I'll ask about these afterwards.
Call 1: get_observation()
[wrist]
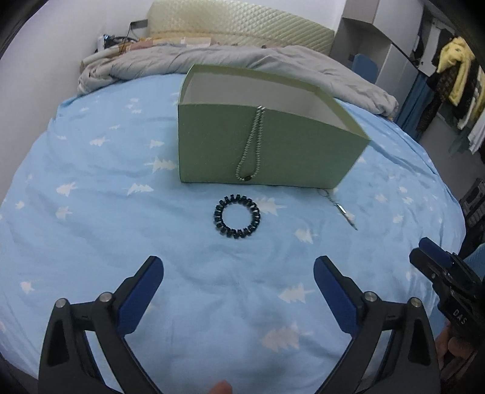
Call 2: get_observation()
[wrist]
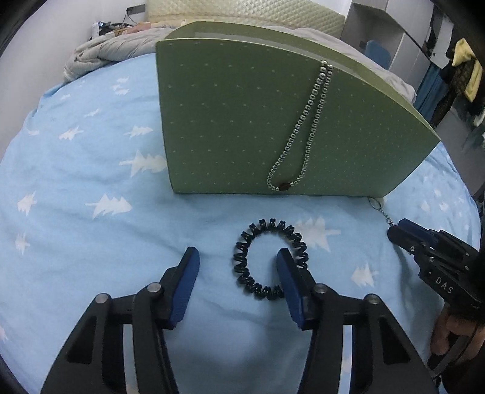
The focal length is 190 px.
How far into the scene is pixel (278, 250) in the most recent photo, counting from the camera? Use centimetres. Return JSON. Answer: {"value_cm": 12.4}
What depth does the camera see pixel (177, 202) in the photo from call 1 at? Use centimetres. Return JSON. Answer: {"value_cm": 21.2}
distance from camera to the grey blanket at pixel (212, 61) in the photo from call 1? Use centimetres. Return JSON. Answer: {"value_cm": 51.8}
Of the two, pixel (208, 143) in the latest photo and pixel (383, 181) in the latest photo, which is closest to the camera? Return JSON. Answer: {"value": "pixel (208, 143) in the latest photo"}
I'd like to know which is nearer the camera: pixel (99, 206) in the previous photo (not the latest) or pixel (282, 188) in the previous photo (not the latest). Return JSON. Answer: {"value": "pixel (99, 206) in the previous photo (not the latest)"}
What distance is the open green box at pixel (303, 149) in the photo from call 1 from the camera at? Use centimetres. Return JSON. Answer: {"value_cm": 20.8}
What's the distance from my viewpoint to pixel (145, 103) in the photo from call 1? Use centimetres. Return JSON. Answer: {"value_cm": 36.1}
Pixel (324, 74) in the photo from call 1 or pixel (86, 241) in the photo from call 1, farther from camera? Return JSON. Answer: {"value": "pixel (324, 74) in the photo from call 1"}
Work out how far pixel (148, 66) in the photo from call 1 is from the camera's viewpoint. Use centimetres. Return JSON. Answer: {"value_cm": 46.5}
